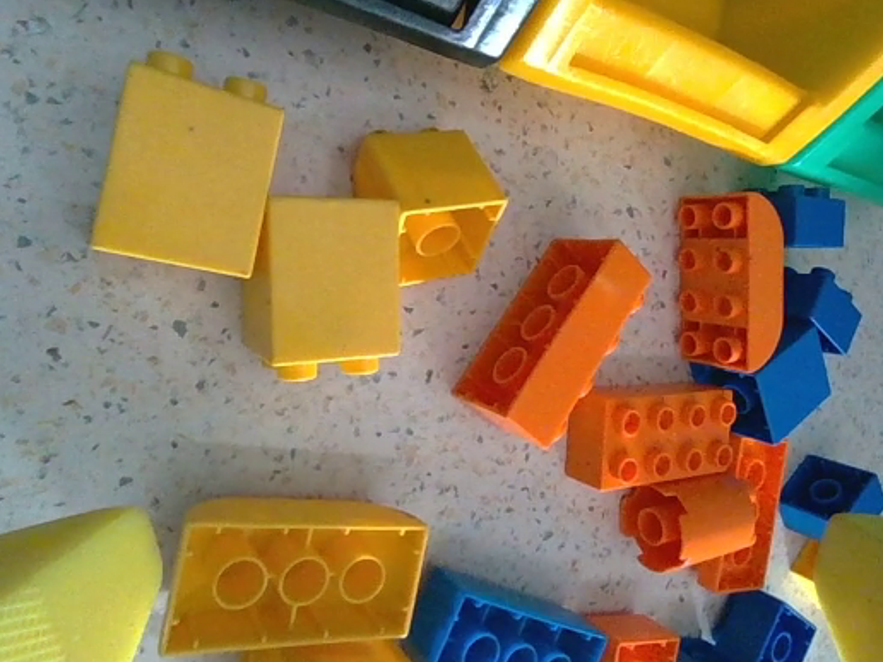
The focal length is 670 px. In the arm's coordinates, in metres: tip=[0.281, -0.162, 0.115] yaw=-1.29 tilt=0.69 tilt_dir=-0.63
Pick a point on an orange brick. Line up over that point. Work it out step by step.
Orange brick: pixel (534, 368)
Spot straight below the gripper: (276, 402)
Gap right in the image ≈ 0.064 m
Gap up in the image ≈ 0.009 m
Image right, in the arm's axes = (cos(yaw), sin(yaw)) = (cos(-1.29), sin(-1.29)) = (0.277, -0.961)
Image up, in the arm's axes = (-sin(yaw), cos(yaw)) = (0.961, 0.277)
Move = gap right * image right + gap up * image up = 0.064 * (0.277, -0.961) + 0.009 * (0.961, 0.277) = (0.026, -0.059) m
Target = tip + move = (0.281, -0.162) + (0.026, -0.059) = (0.307, -0.221) m
Length of the move = sqrt(0.026^2 + (-0.059)^2) = 0.064 m
Lined up already (within 0.02 m)? 0.064 >= 0.02, so no
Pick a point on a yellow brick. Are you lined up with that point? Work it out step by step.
Yellow brick: pixel (195, 146)
Spot straight below the gripper: (276, 402)
Gap right in the image ≈ -0.024 m
Gap up in the image ≈ 0.063 m
Image right, in the arm's axes = (cos(yaw), sin(yaw)) = (cos(-1.29), sin(-1.29)) = (0.277, -0.961)
Image up, in the arm's axes = (-sin(yaw), cos(yaw)) = (0.961, 0.277)
Move = gap right * image right + gap up * image up = -0.024 * (0.277, -0.961) + 0.063 * (0.961, 0.277) = (0.054, 0.041) m
Target = tip + move = (0.281, -0.162) + (0.054, 0.041) = (0.335, -0.121) m
Length of the move = sqrt(0.054^2 + 0.041^2) = 0.068 m
Lined up (within 0.02 m)? 0.068 >= 0.02, so no
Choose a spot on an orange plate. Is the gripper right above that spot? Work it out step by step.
Orange plate: pixel (634, 437)
Spot straight below the gripper: (276, 402)
Gap right in the image ≈ 0.114 m
Gap up in the image ≈ -0.021 m
Image right, in the arm's axes = (cos(yaw), sin(yaw)) = (cos(-1.29), sin(-1.29)) = (0.277, -0.961)
Image up, in the arm's axes = (-sin(yaw), cos(yaw)) = (0.961, 0.277)
Move = gap right * image right + gap up * image up = 0.114 * (0.277, -0.961) + (-0.021) * (0.961, 0.277) = (0.011, -0.115) m
Target = tip + move = (0.281, -0.162) + (0.011, -0.115) = (0.292, -0.277) m
Length of the move = sqrt(0.011^2 + (-0.115)^2) = 0.116 m
Lined up (within 0.02 m)? 0.116 >= 0.02, so no
